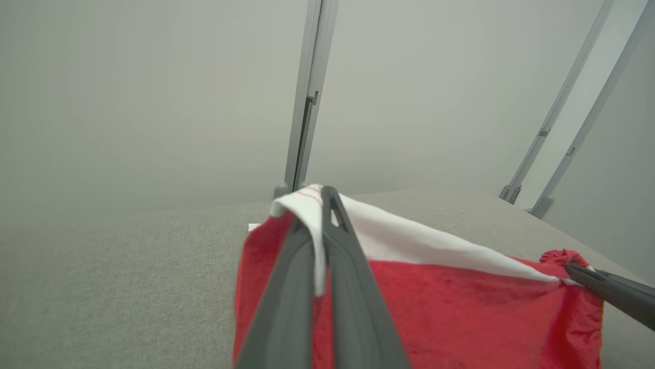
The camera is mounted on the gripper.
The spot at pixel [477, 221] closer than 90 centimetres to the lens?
Yes.
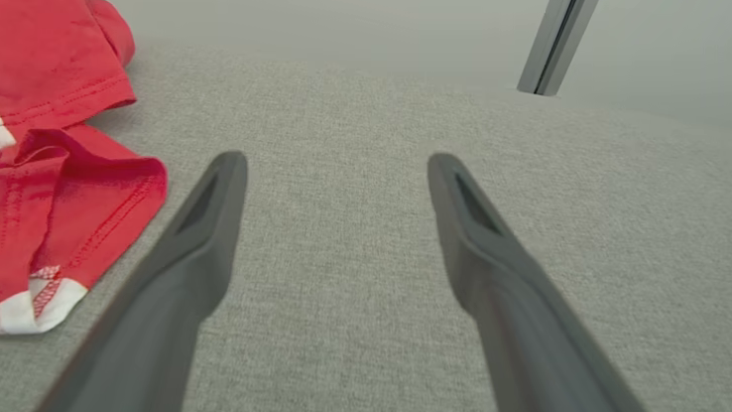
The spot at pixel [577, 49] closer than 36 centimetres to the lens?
No.
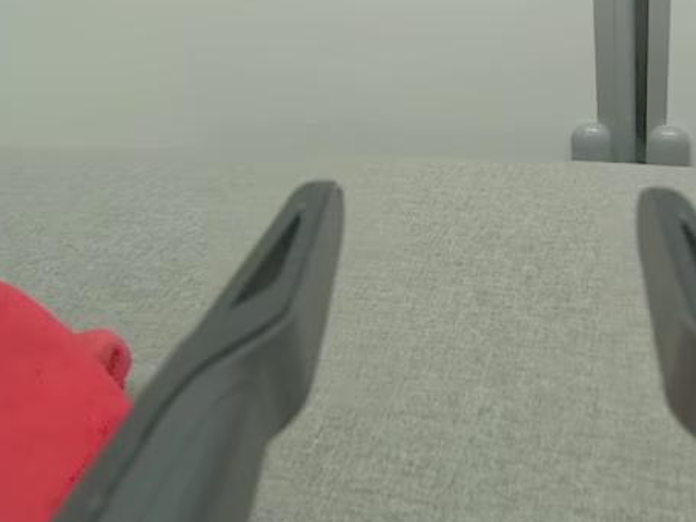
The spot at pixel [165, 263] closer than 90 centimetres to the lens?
Yes.
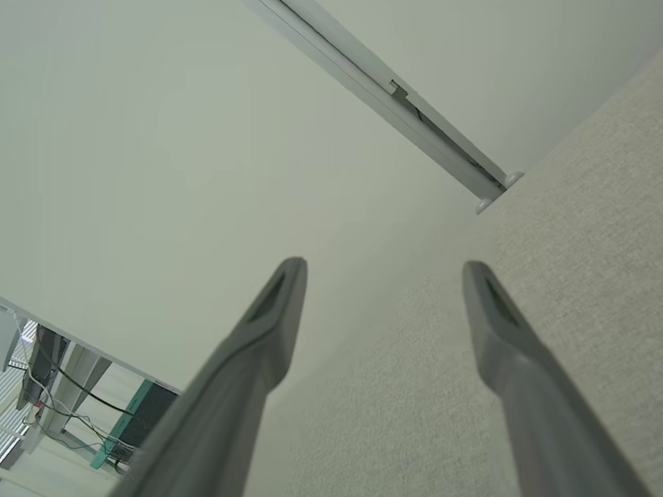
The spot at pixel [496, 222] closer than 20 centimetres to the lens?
No.
